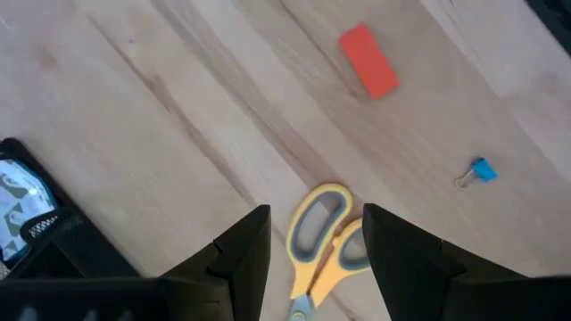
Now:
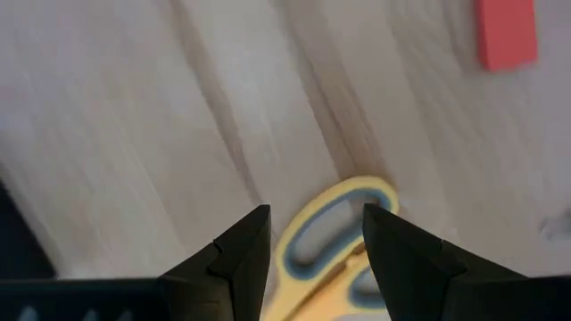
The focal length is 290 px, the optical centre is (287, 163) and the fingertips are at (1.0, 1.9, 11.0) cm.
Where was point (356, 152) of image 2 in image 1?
[314, 171]
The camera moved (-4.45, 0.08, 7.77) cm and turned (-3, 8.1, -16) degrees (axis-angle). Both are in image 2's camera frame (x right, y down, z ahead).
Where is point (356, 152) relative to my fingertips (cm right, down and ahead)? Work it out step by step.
Same point in image 1: (314, 171)
Lens distortion: small
With the camera's turn undone = (314, 171) rotated by (3, -8.1, 16) degrees = (272, 157)
Shift in x = 272 - 356 = -84 px
Pixels from centre = 272 - 287 = -15 px
Depth = (focal length * move right - pixels from centre * move ahead) / shift = (290 * (-4.45) - (-15) * 7.77) / (-84) = (-1290.5 - (-116.55)) / (-84) = -1173.95 / (-84) = 14.0 cm
Right of the camera = (x - centre x) * depth / focal length = (356 - 287) * 14.0 / 290 = 3.3 cm
Down from the camera = (y - centre y) * depth / focal length = (152 - 163) * 14.0 / 290 = -0.5 cm
Offset = (right, down, depth) - fingertips = (3.3, -0.5, 14.0) - (1.0, 1.9, 11.0) = (2.3, -2.4, 3.0) cm
Is that point where the fingertips would close? no
